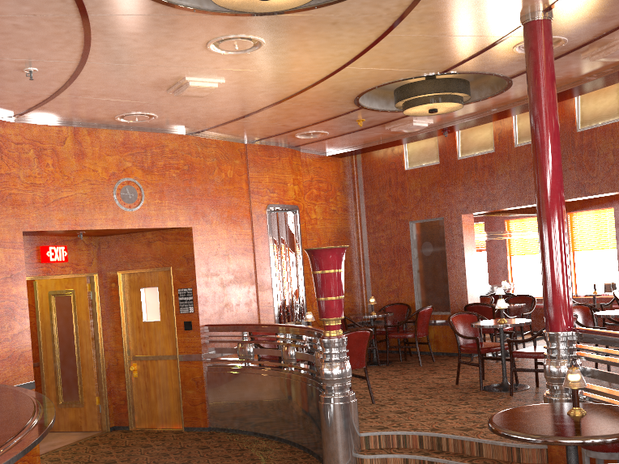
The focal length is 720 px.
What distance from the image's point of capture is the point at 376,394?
787 cm

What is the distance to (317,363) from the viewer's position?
6.84 m

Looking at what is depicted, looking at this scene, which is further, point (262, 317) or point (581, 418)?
point (262, 317)

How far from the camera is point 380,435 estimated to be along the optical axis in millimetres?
6088

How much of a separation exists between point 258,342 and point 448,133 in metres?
4.07

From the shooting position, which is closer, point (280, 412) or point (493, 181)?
point (280, 412)

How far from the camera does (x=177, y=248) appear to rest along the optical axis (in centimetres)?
866

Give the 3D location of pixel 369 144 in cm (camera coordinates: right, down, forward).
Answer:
(87, -127, 1057)

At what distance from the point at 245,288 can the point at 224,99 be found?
2.87 metres

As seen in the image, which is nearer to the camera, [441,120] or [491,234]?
[441,120]

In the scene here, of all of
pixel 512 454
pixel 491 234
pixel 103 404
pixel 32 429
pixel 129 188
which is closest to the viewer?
pixel 32 429

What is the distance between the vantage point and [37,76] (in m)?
6.01

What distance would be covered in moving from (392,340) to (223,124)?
15.6 feet

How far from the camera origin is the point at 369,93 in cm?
814

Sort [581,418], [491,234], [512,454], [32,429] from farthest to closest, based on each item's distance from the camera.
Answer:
1. [491,234]
2. [512,454]
3. [32,429]
4. [581,418]

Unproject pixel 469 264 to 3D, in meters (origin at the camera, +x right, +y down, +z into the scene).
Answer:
(2.31, 0.47, 10.34)

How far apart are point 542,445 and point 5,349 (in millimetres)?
4986

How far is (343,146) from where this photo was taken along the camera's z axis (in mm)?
10727

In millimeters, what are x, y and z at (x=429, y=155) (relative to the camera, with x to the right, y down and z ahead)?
(1797, -1145, 10800)

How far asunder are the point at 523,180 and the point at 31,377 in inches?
253

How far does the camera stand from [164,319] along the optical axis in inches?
347

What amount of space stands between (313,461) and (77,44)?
4226 millimetres

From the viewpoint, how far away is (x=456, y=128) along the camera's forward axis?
9.61 m
